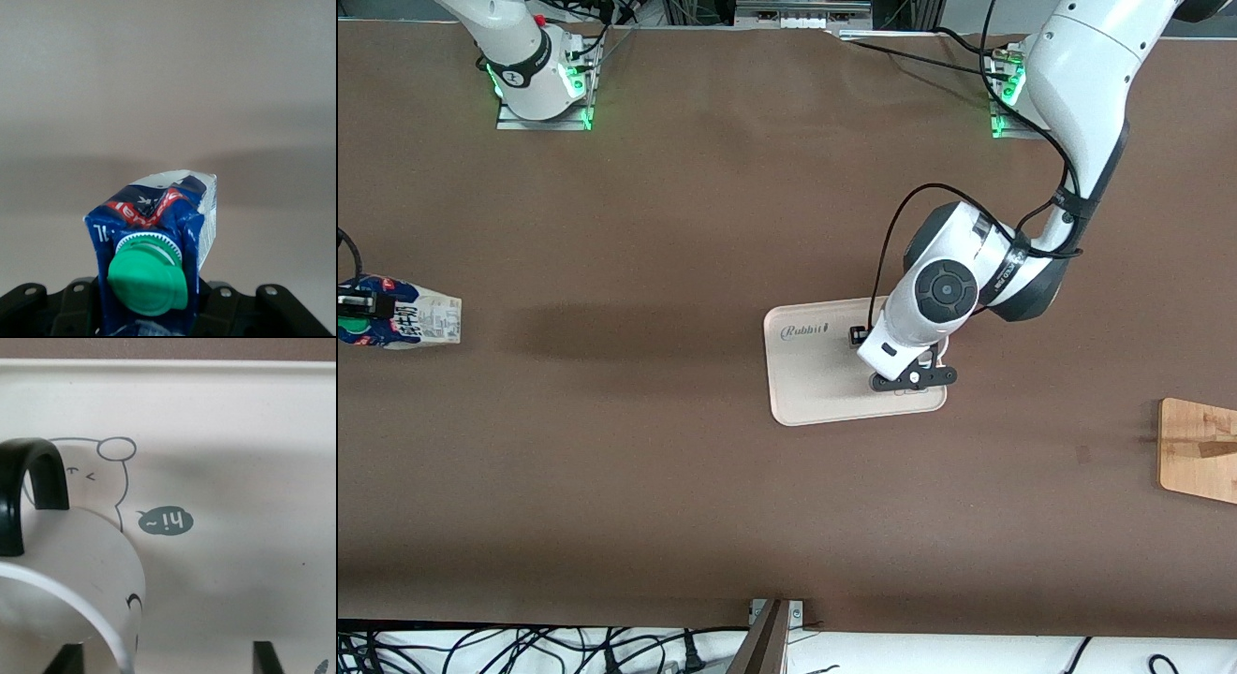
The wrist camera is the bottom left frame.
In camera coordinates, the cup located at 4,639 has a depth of 22 cm.
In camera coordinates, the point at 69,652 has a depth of 15 cm.
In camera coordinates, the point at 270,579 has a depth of 22 cm.
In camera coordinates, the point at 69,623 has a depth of 22 cm.
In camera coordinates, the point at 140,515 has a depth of 21 cm.
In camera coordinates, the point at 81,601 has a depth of 13 cm.
